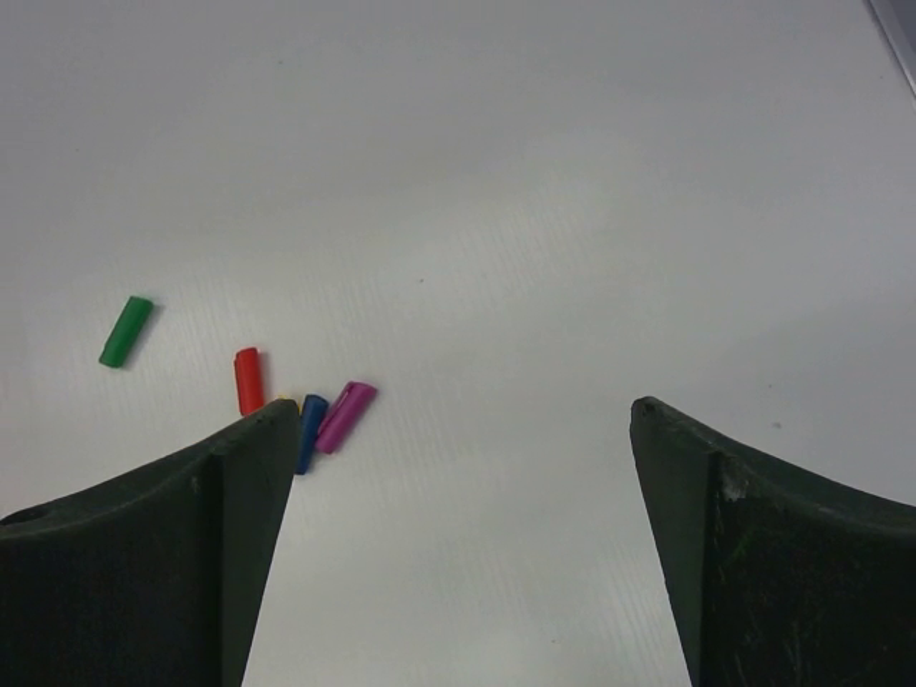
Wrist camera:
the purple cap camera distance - 29 centimeters.
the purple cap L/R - Left.
